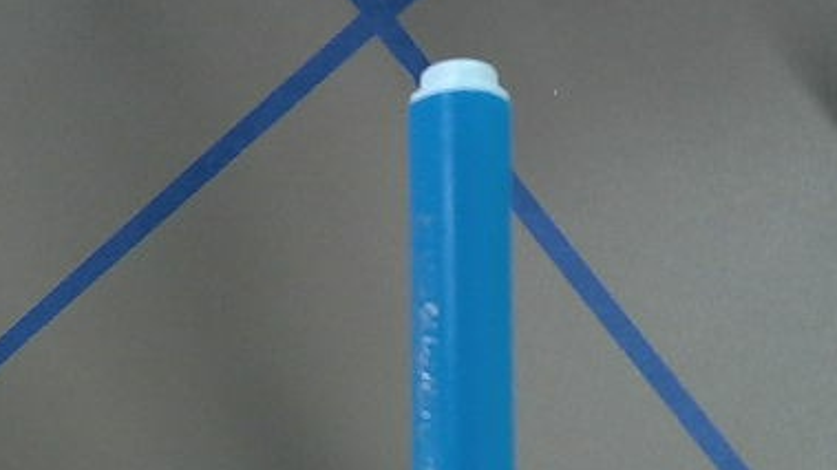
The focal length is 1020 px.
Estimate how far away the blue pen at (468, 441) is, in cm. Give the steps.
Actual span: about 1.4 cm
Opposite edges: (413, 443), (512, 441)
Span in pixels = sqrt((512 - 413)^2 + (443 - 441)^2) = 99 px
Depth = focal length * actual span / span in pixels = 1020 * 1.4 / 99 = 14.4 cm
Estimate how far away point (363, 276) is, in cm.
43.5
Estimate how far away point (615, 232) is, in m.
0.40
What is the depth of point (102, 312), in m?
0.48
